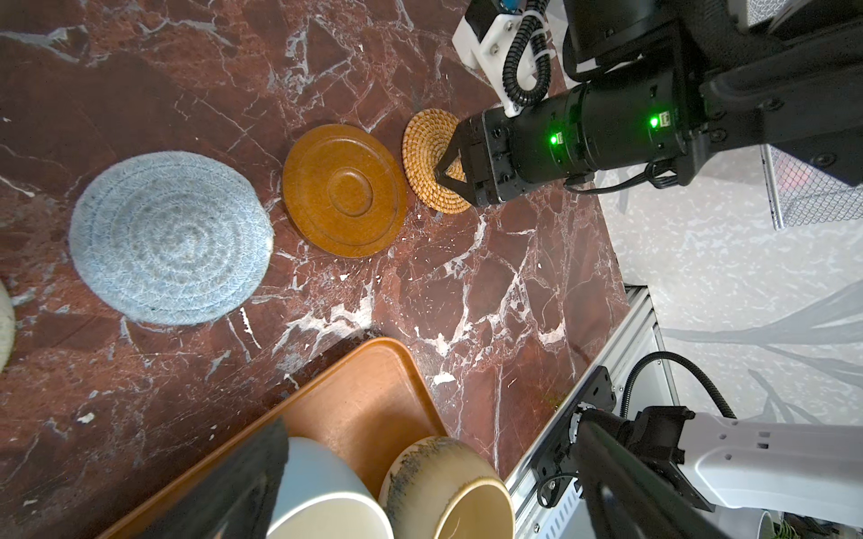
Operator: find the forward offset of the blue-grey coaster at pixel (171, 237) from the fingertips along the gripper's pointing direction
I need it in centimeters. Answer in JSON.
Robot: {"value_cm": 12.7}
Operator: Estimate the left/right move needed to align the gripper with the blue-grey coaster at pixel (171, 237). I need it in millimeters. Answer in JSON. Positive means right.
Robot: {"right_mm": -168}
